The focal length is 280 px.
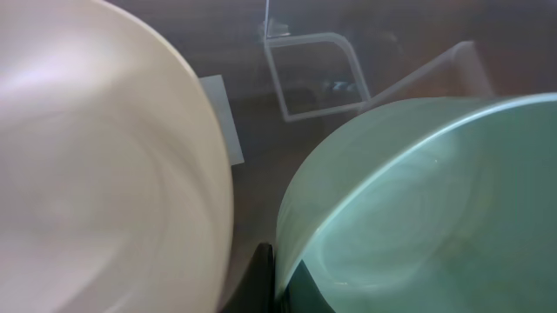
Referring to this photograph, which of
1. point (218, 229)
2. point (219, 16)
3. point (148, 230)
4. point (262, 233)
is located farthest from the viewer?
point (219, 16)

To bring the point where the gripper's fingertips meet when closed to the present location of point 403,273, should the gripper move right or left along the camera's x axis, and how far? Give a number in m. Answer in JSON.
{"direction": "right", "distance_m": 0.053}

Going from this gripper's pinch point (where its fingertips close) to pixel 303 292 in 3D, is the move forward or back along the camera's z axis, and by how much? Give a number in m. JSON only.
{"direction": "back", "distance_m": 0.033}

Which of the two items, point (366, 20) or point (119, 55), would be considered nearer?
point (119, 55)

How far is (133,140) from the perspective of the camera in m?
0.164

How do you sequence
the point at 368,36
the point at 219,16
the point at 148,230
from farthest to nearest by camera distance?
the point at 368,36, the point at 219,16, the point at 148,230

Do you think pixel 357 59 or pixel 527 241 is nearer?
pixel 527 241

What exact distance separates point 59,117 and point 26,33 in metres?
0.048

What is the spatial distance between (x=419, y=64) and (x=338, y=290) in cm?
22.6

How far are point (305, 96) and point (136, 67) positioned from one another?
12.7 centimetres

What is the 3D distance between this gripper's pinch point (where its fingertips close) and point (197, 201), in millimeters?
67

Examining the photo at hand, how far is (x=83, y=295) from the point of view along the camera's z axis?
0.149 metres

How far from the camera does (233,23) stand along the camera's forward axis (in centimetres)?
23.4

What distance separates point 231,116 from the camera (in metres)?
0.213

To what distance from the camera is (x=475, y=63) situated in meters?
0.149

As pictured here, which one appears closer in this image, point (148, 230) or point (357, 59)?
point (148, 230)

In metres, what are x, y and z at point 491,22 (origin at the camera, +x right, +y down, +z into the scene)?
(0.219, -0.140, 0.289)

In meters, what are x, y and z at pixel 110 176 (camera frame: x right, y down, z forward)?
(-0.099, 0.011, 0.164)

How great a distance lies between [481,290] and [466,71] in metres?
0.111

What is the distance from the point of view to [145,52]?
13.5cm

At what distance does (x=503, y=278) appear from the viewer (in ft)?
0.338

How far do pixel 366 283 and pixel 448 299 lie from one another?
0.031 meters

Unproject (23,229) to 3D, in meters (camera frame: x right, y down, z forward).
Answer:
(-0.141, 0.039, 0.153)

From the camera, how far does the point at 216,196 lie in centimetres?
13.6

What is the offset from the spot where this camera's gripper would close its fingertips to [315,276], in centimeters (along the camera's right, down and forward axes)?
(1.6, 1.6, 2.1)

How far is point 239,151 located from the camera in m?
0.208

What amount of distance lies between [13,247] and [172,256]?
0.088 metres
